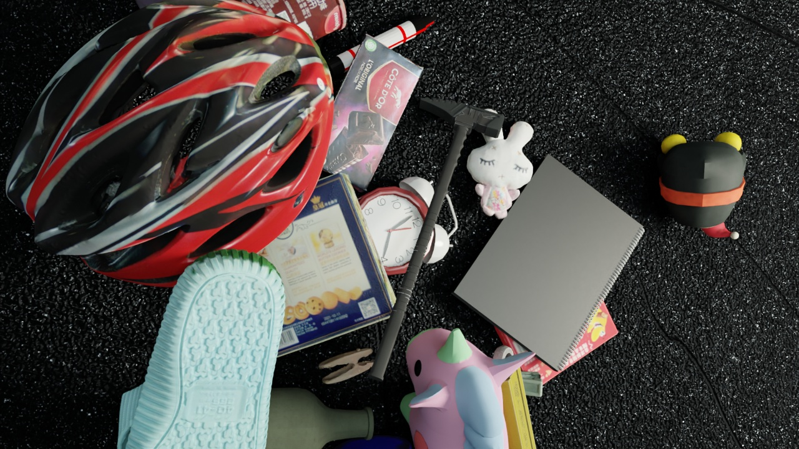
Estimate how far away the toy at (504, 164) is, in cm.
65.4
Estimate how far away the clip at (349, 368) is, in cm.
59.6
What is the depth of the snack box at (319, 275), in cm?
55.4
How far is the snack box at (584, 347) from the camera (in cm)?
67.0
